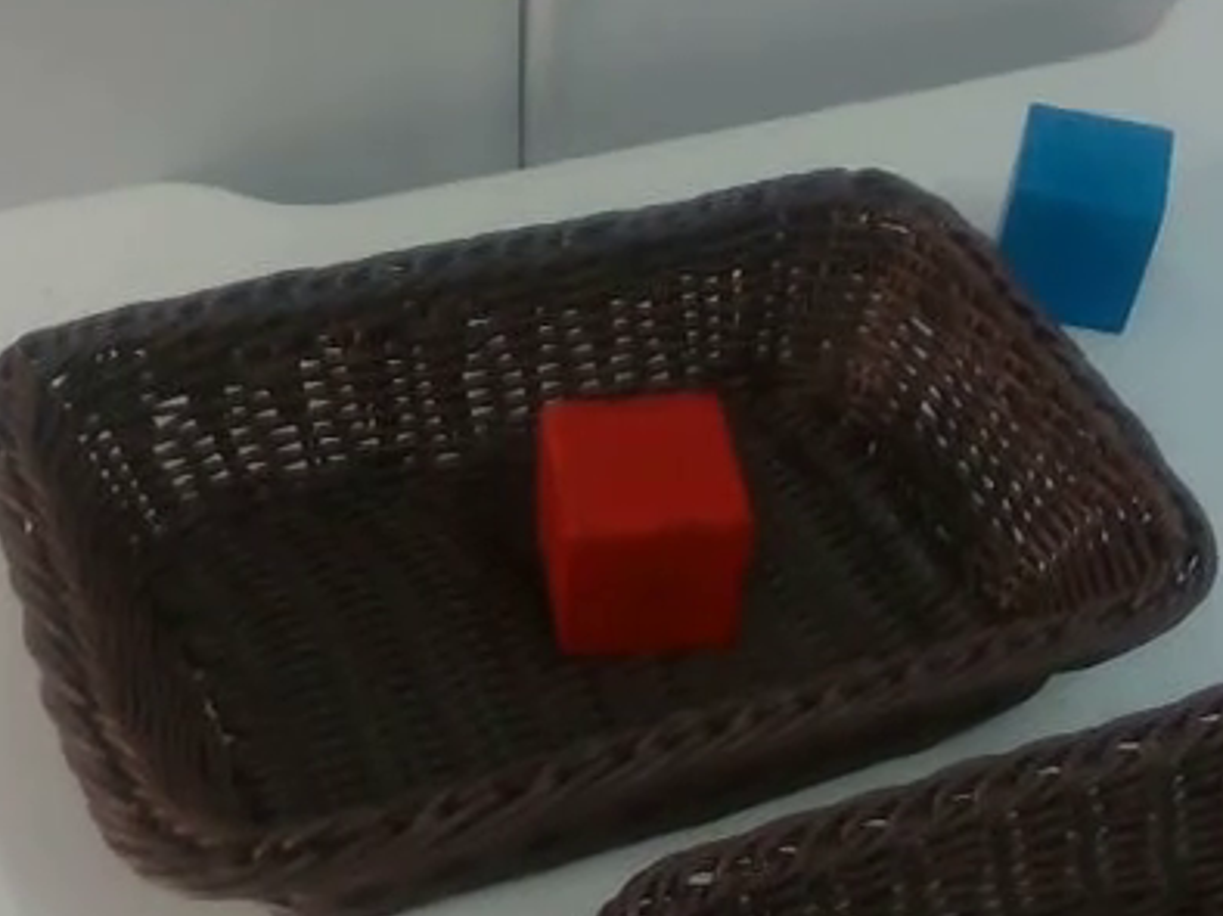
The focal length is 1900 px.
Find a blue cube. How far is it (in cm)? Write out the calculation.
Position in the image: (1091, 178)
Endpoints: (1010, 201), (1155, 235)
Size in pixels = √((1155 - 1010)² + (235 - 201)²) = 149 px
Actual size ≈ 4.8 cm
Depth = focal length × actual size / size in pixels = 1900 × 4.8 / 149 = 61.2 cm
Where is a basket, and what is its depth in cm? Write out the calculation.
Position in the image: (259, 489)
Endpoints: (44, 672), (1082, 364)
Size in pixels = √((1082 - 44)² + (672 - 364)²) = 1083 px
Actual size ≈ 29.3 cm
Depth = focal length × actual size / size in pixels = 1900 × 29.3 / 1083 = 51.4 cm
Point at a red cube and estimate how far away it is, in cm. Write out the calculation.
Position in the image: (644, 504)
Endpoints: (645, 399), (645, 653)
Size in pixels = 653 - 399 = 254 px
Actual size ≈ 6.8 cm
Depth = focal length × actual size / size in pixels = 1900 × 6.8 / 254 = 50.9 cm
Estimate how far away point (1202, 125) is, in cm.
73.3
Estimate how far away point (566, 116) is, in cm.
71.2
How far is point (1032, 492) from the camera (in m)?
0.544
